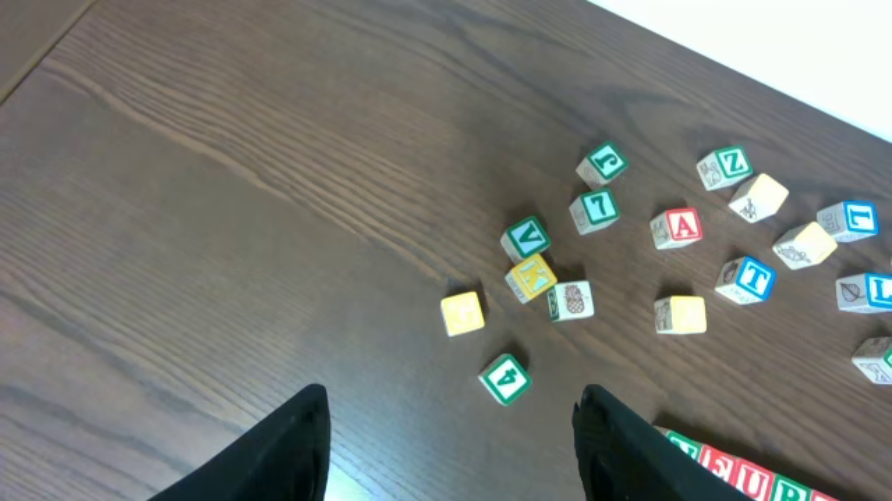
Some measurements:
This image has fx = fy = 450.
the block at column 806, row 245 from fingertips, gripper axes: 32.1cm to the right; 10.1cm down; 29.4cm forward
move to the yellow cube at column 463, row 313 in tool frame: 1.2cm to the right; 13.8cm down; 24.1cm forward
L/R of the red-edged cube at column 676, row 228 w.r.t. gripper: right
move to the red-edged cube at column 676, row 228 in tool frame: 20.2cm to the right; 8.6cm down; 29.8cm forward
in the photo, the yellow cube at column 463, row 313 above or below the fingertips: above
